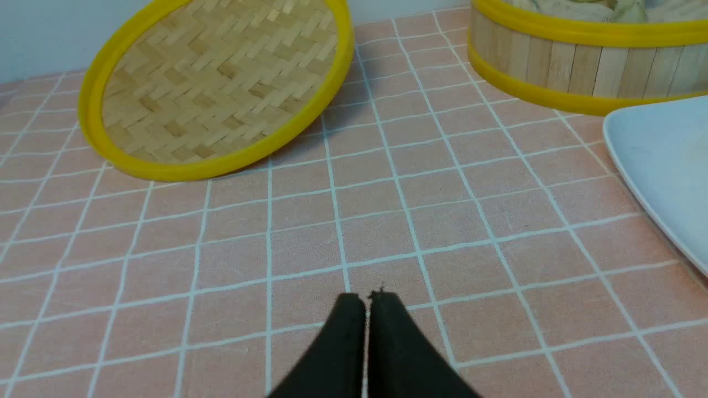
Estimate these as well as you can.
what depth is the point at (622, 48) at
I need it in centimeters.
35.2 centimeters.
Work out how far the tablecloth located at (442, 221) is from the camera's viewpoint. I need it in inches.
13.1 inches.
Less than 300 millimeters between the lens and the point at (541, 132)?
Nope.
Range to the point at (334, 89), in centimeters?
40.7 centimeters.
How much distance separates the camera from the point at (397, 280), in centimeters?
30.0 centimeters.
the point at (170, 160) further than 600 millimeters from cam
Nope.
